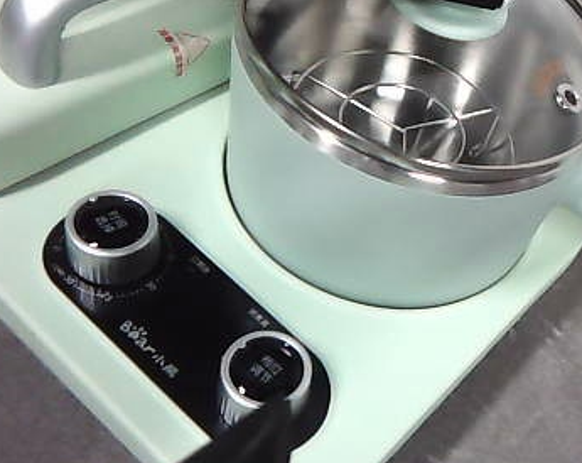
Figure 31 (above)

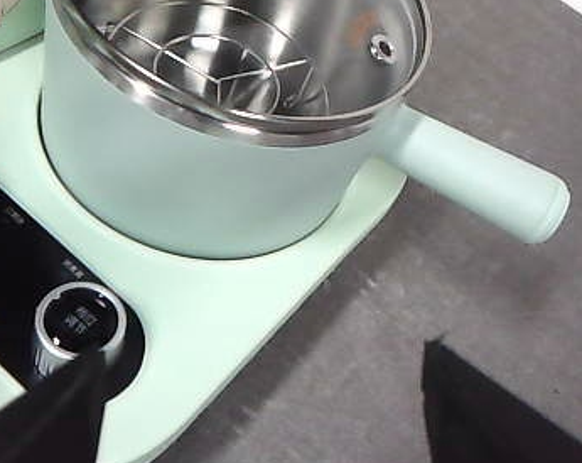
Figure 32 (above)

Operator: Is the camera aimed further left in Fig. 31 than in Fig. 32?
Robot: Yes.
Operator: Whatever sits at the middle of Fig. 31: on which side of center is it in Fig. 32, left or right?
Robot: Left.
